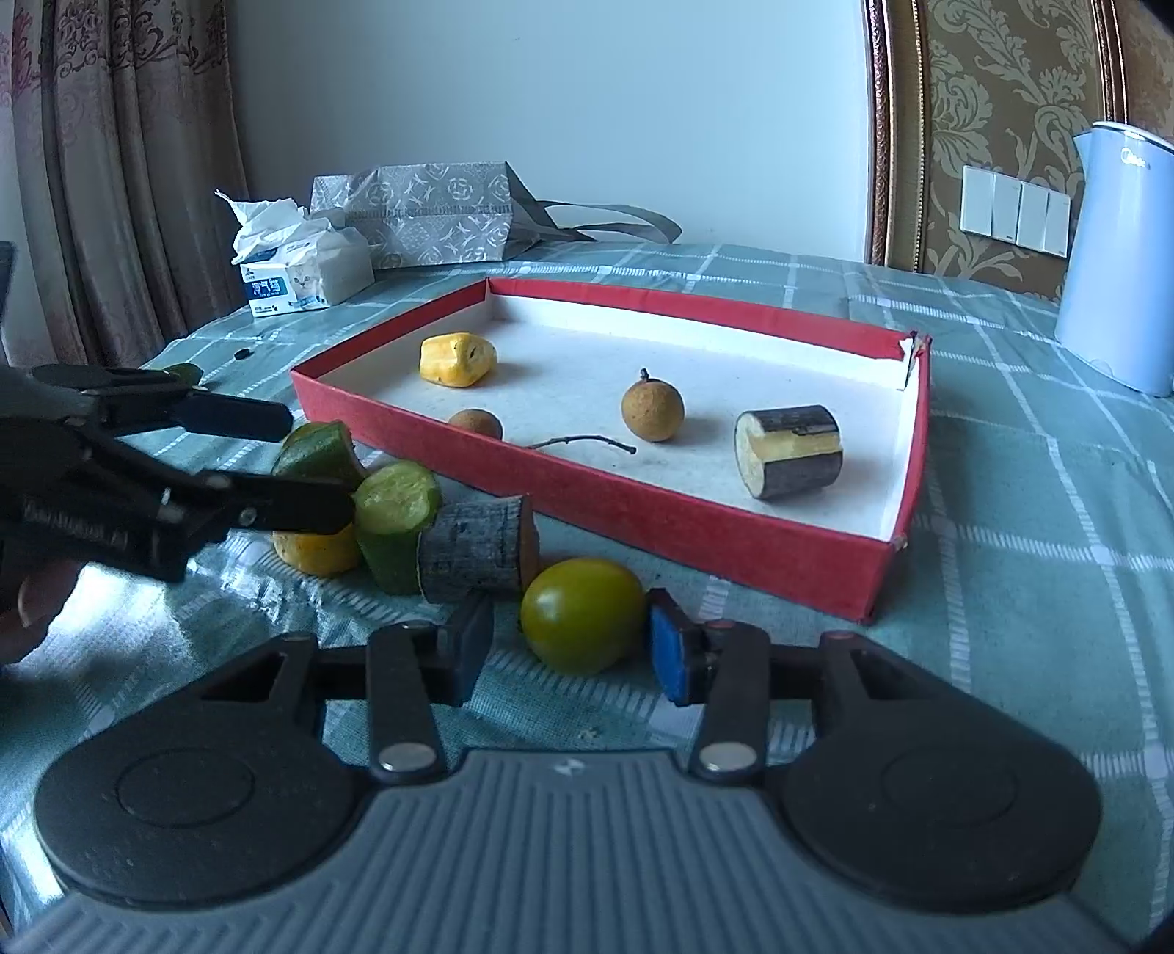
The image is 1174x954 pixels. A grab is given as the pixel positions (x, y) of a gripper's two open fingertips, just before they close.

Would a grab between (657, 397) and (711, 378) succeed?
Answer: No

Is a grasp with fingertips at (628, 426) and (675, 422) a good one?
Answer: No

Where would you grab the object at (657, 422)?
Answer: [[599, 424], [706, 425]]

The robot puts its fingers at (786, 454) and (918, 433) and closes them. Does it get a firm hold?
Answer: No

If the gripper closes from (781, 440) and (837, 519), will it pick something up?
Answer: Yes

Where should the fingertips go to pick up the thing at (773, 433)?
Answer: [[682, 468], [878, 475]]

